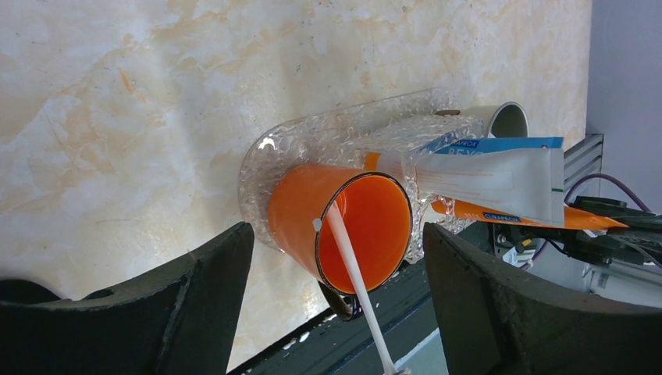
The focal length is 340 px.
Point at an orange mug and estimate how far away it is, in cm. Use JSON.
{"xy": [368, 194], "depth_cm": 27.0}
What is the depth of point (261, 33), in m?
0.258
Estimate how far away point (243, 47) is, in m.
0.251
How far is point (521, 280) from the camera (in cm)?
8.4
